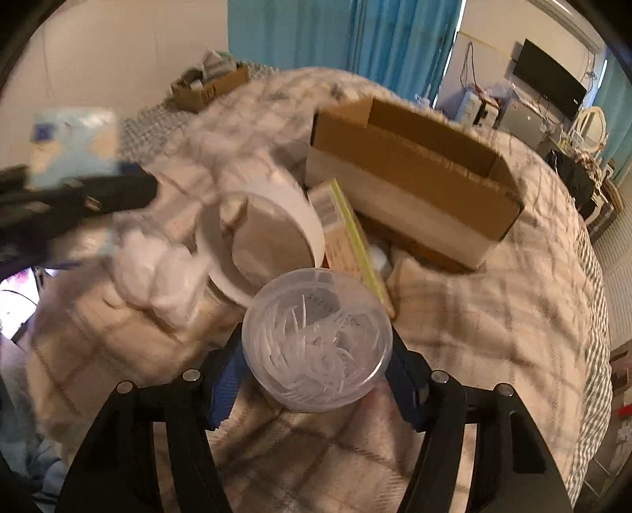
> Depth to the point at (479, 294), please.
A. 164mm
B. 233mm
A.
> Estimate the camera's range to the point at (254, 439).
A. 25mm
B. 119mm
C. 55mm
D. 12mm
B.
> the depth at the point at (191, 390)?
A. 38mm
B. 64mm
B.
> Which lies at a shorter distance from the camera: the point at (249, 265) or the point at (189, 166)?
A. the point at (189, 166)
B. the point at (249, 265)
B.
> how much deeper in the frame is the point at (268, 248) than the point at (190, 397)
A. 204mm
B. 104mm
B.
